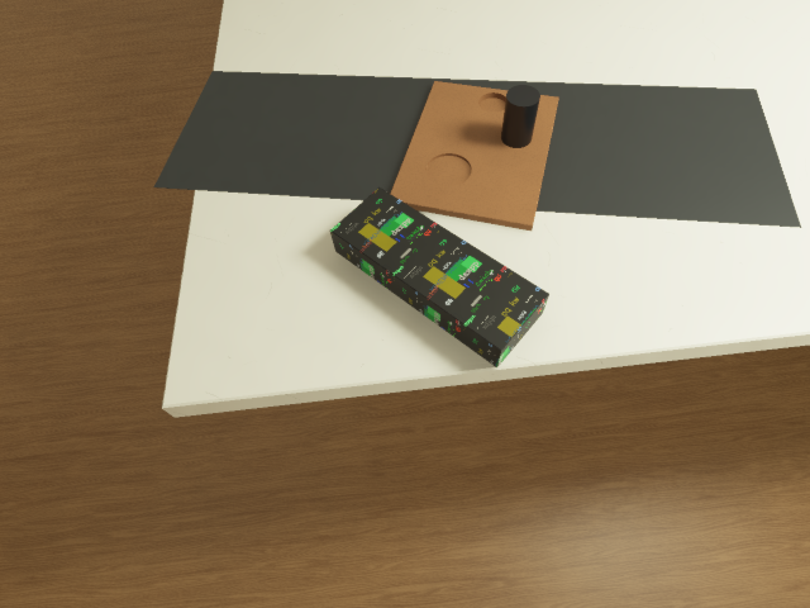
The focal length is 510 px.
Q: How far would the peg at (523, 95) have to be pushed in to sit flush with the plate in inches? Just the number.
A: 2.2
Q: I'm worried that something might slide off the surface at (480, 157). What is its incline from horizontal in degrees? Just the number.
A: 0
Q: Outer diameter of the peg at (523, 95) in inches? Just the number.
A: 1.4
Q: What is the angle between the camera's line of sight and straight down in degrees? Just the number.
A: 31
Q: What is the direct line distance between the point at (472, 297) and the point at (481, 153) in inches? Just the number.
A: 8.2
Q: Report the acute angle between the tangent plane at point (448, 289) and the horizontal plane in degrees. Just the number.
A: 0
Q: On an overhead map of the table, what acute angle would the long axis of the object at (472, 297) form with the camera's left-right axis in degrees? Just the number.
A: 41
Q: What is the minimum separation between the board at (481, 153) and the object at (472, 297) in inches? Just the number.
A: 0.3
